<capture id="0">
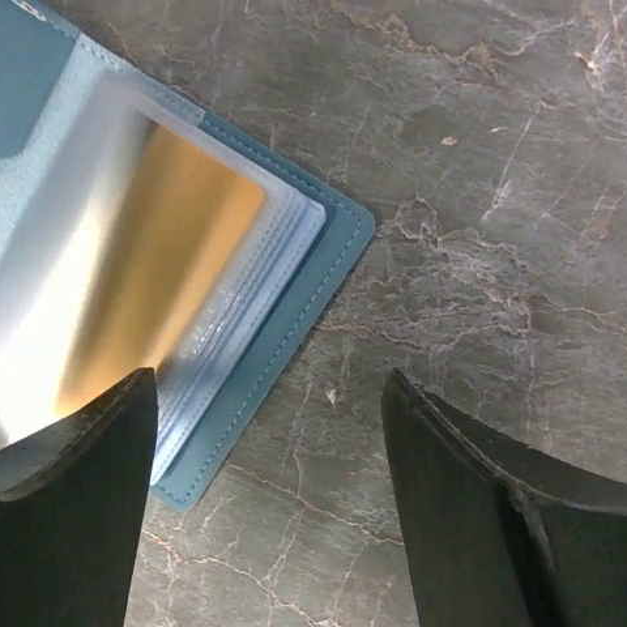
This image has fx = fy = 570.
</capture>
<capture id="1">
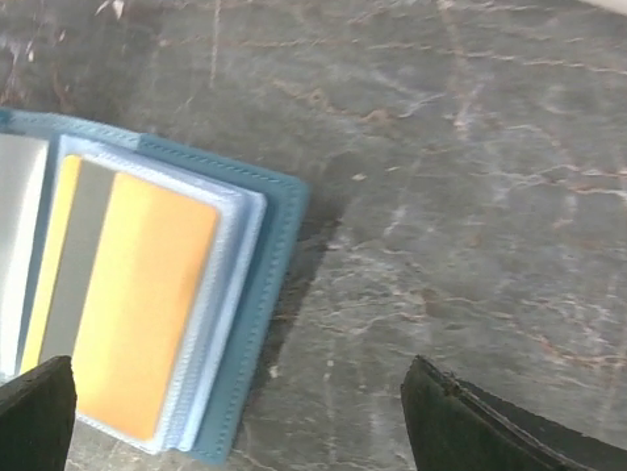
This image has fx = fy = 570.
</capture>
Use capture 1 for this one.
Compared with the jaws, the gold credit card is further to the left in the image.
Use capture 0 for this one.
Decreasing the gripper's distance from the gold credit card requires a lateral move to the left.
